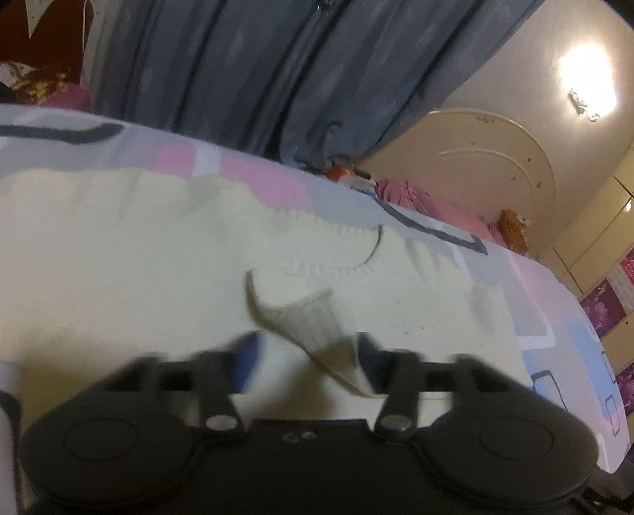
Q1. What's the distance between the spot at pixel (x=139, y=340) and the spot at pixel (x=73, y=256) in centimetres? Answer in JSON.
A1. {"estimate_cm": 6.6}

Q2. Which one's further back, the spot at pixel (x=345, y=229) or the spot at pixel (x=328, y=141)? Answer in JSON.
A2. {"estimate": "spot at pixel (x=328, y=141)"}

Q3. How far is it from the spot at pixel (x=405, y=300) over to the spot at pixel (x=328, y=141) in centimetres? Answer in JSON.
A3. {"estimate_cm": 92.7}

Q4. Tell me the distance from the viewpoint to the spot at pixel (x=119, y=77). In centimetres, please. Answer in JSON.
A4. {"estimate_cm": 71.5}

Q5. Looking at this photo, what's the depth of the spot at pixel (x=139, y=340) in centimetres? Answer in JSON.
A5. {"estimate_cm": 12.5}

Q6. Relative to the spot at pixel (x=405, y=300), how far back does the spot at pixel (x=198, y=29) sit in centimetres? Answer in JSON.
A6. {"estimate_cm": 42.5}

